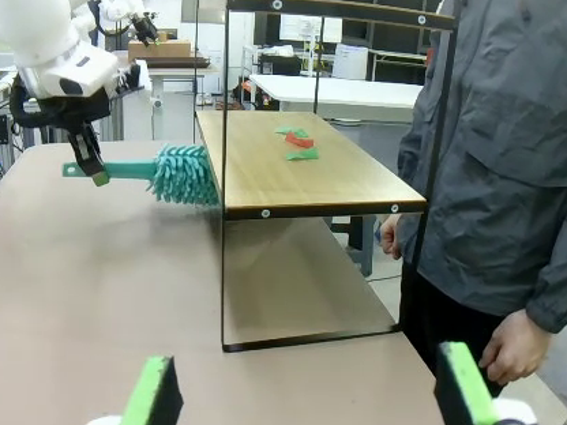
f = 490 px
Which lies at the greater depth: the spot at pixel (446, 146) or the spot at pixel (123, 345)?
the spot at pixel (446, 146)
depth from camera for the spot at pixel (517, 131)
(in cm)
52.9 centimetres
Next: the spot at pixel (334, 356) or the spot at pixel (345, 52), which is closer to the camera?
the spot at pixel (334, 356)
Please compute the straight-line distance between the spot at pixel (517, 131) and the spot at pixel (123, 345). (in cm)
50.5 centimetres
Check whether the distance from the camera to the spot at pixel (63, 52) is below 100 centimetres. Yes or no?
yes
